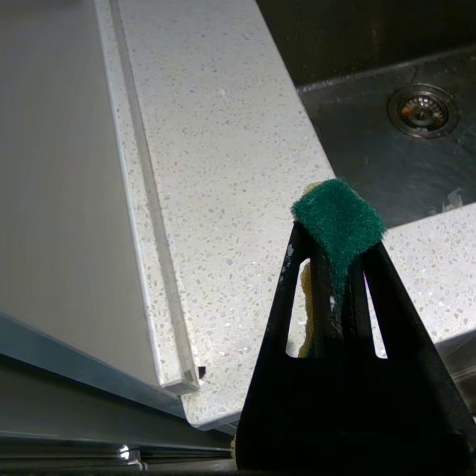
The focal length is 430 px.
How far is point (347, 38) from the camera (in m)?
0.683
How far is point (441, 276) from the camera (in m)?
0.329
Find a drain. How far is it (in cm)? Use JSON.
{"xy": [422, 106], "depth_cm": 72.0}
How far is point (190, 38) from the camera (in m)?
0.478
